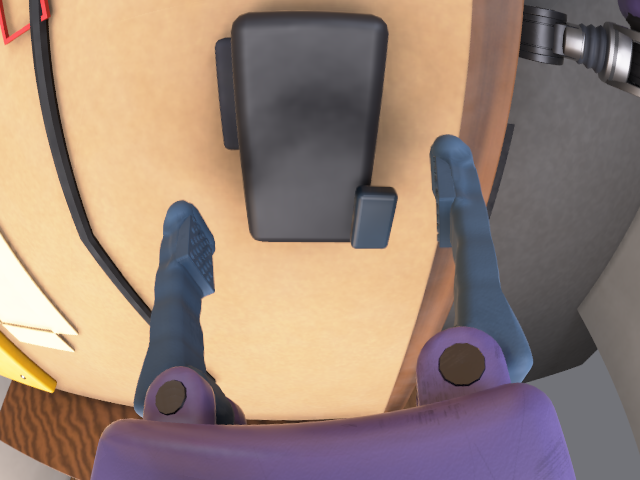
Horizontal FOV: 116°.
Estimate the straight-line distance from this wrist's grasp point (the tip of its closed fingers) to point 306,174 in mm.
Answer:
15

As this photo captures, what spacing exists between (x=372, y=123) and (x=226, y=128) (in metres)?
0.07

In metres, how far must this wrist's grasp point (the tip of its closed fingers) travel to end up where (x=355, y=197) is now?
0.02

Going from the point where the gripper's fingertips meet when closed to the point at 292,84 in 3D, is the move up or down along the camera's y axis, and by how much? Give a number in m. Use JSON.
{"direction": "up", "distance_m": 0.042}

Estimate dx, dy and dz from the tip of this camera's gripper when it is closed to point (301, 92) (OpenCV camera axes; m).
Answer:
(-0.004, -0.039, -0.015)

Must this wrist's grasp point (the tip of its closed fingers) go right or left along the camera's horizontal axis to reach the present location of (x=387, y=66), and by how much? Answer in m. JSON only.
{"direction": "right", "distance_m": 0.037}

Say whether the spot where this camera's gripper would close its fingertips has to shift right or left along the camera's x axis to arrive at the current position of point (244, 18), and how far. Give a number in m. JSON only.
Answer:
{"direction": "left", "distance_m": 0.026}

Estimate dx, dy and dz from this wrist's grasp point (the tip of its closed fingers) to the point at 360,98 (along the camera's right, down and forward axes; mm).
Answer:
(20, -38, -13)

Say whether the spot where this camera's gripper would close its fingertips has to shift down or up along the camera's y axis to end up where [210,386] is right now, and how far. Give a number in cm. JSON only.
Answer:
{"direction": "down", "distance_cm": 5.6}

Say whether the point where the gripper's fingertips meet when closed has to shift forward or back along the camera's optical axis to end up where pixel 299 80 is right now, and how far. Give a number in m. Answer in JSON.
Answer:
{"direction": "back", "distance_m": 0.018}

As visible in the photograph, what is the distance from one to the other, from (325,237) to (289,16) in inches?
4.36

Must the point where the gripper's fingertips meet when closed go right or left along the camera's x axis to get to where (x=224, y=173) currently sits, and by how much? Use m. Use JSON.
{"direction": "left", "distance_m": 0.054}

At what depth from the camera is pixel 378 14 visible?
0.407 ft

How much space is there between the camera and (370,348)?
1.040 ft

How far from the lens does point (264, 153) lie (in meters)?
0.14

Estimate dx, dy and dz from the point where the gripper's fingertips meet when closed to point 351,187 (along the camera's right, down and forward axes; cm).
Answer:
(1.8, -0.5, 1.6)

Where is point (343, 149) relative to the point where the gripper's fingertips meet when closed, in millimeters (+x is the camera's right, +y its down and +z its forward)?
(14, -20, 3)

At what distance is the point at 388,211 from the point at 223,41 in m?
0.11

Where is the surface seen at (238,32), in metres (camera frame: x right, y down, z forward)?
(-0.032, -0.080, 0.102)

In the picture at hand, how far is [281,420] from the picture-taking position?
0.49 meters
